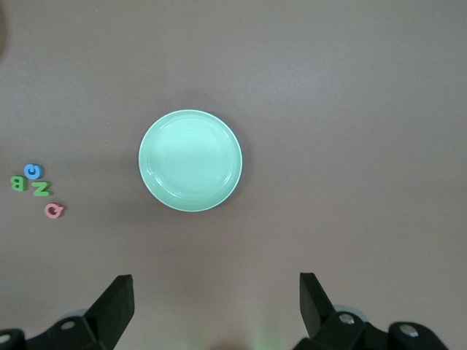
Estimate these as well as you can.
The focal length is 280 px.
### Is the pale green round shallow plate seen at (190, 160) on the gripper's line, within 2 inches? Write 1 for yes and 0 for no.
0

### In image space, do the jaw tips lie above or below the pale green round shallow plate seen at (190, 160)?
below

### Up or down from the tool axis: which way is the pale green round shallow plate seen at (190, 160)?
up

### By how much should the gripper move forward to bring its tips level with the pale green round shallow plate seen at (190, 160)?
approx. 15.9 inches

